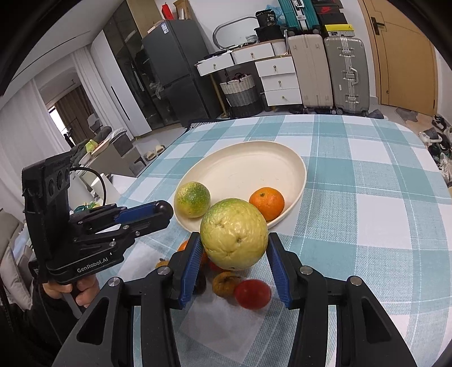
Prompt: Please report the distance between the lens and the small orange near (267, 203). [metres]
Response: Somewhere near 0.201 metres.

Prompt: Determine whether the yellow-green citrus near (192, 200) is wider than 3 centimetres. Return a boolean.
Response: true

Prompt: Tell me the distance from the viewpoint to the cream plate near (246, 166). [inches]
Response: 12.6 inches, roughly.

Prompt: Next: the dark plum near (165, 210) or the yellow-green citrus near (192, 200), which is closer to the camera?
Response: That would be the dark plum.

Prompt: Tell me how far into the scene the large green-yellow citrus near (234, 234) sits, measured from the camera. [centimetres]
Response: Depth: 10.2 centimetres.

